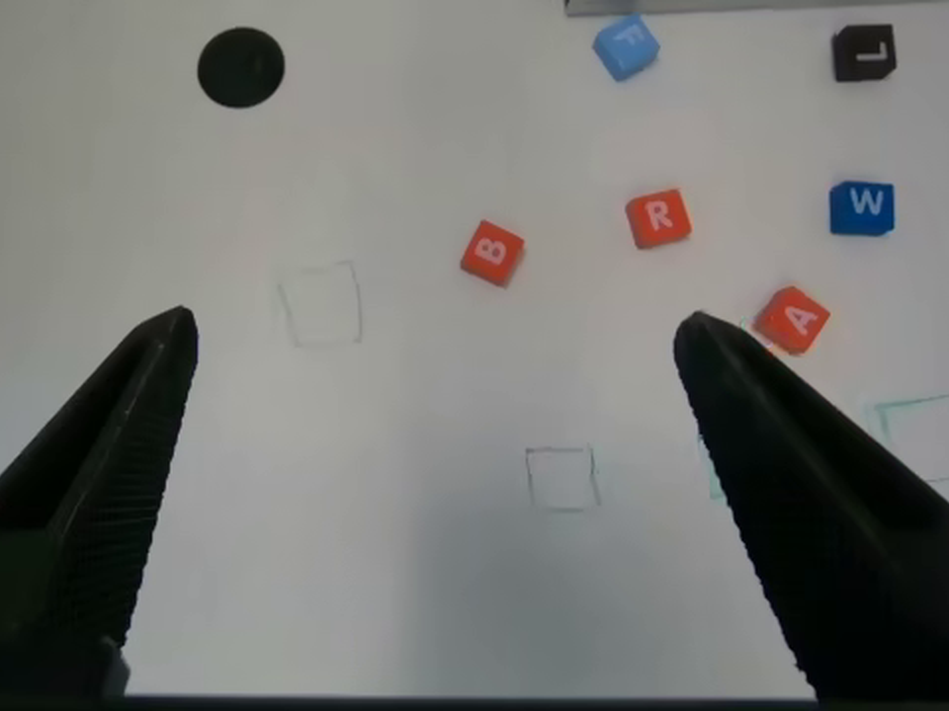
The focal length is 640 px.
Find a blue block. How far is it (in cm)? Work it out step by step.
Position in the image: (861, 200)
Edges: (862, 182), (862, 234)
Span in the image = 234 - 182 = 52 px
Physical span ≈ 3.1 cm
Distance from the camera = focal length · physical span / span in the image = 640 · 3.1 / 52 = 38.2 cm
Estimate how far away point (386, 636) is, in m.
0.371
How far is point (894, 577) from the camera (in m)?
0.069
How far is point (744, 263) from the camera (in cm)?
39.9
